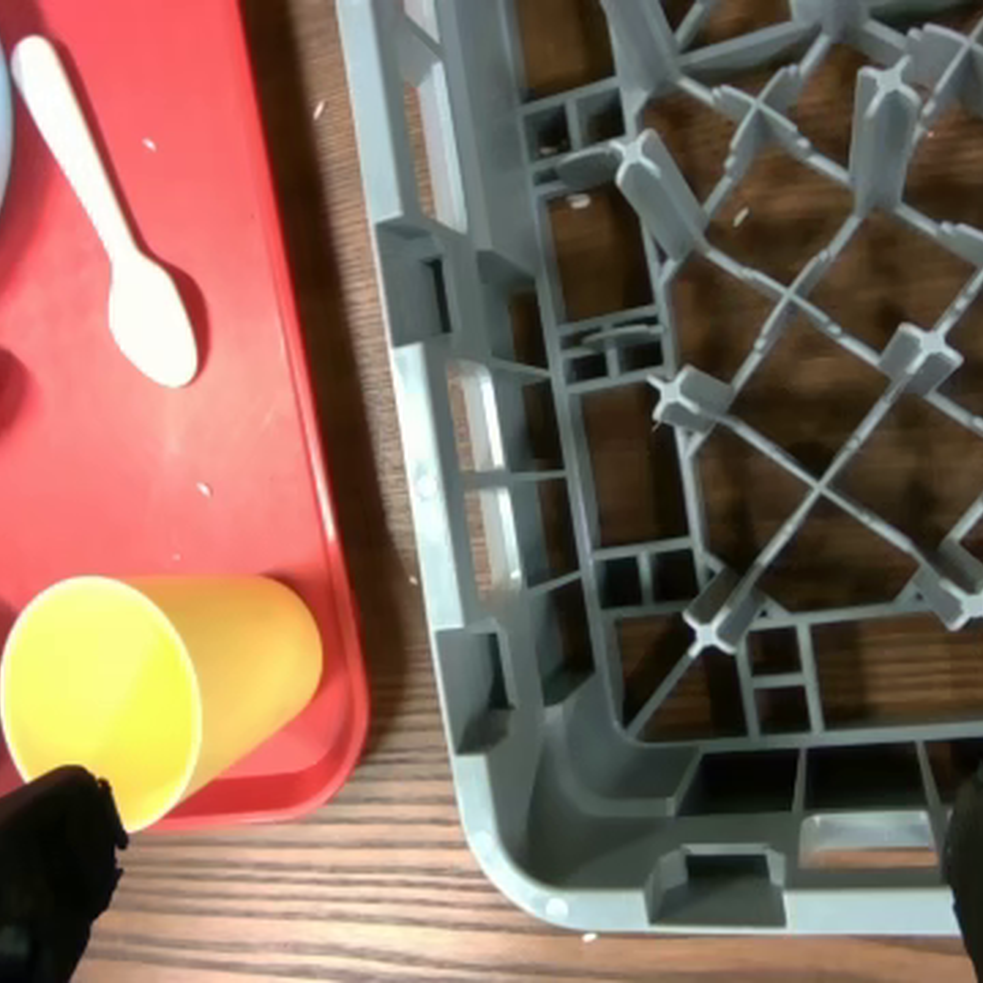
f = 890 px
### Which side edge of the image, right or left, would the yellow cup reach first if pushed sideways along the shortest route out?
left

### Where would you grab the yellow cup, its left or right side, to pull it out toward the nearest side edge of the image?
left

